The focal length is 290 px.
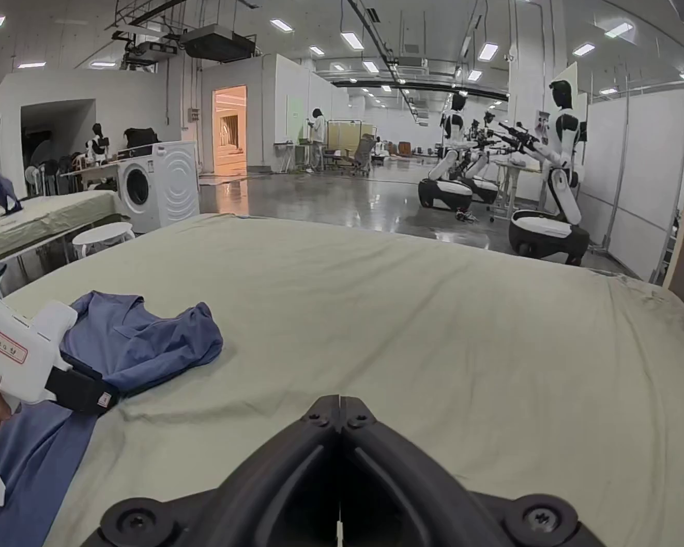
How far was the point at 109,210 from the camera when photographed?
1.441 metres

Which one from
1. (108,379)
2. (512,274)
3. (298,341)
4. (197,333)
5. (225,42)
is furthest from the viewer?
(225,42)

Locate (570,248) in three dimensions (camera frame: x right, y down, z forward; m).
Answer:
(1.865, -0.210, 1.942)

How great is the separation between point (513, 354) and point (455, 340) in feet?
0.327

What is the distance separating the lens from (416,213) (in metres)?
3.553

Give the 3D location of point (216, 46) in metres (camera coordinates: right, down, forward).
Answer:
(-2.802, -5.166, 4.980)

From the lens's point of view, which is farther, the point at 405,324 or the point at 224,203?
the point at 224,203

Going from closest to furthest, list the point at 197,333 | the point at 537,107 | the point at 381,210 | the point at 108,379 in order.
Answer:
1. the point at 108,379
2. the point at 197,333
3. the point at 381,210
4. the point at 537,107

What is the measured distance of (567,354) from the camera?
39.6 centimetres

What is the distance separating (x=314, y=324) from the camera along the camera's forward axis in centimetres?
47.4

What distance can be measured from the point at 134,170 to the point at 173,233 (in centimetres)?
197.9

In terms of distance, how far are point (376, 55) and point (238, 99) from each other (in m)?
3.919

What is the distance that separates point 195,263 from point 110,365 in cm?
40.4

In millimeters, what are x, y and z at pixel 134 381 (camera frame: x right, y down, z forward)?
(-257, 133, 290)

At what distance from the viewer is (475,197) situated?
14.519 feet

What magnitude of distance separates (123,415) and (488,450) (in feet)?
1.373

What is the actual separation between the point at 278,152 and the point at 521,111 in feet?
18.508

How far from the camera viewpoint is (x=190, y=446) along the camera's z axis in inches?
9.67

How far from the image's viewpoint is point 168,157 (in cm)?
222.0

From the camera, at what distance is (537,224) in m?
2.054

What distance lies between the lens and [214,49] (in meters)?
5.066

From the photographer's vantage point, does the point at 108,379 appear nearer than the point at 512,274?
Yes

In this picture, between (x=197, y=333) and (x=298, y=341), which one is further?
(x=298, y=341)
